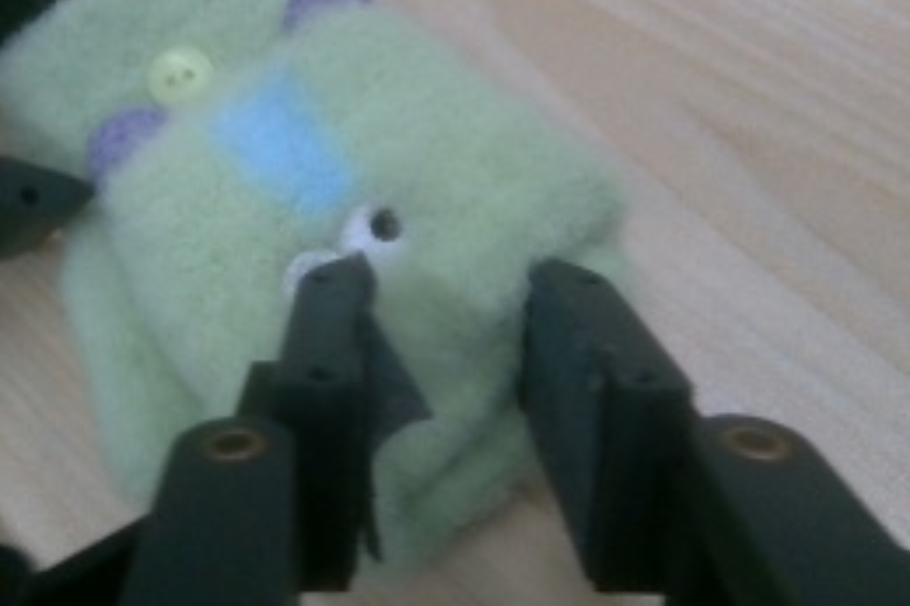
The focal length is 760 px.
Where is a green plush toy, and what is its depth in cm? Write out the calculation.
Location: (288, 138)
Opposite edges: (111, 461), (429, 39)
Size in pixels = sqrt((429 - 111)**2 + (461 - 39)**2) = 528 px
Real size ~ 7.9 cm
Distance from the camera = focal length * real size / size in pixels = 760 * 7.9 / 528 = 11.4 cm
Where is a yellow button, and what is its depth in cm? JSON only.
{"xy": [180, 75], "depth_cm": 12.8}
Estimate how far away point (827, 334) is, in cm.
11.6
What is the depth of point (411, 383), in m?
0.087
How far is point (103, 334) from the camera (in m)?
0.117
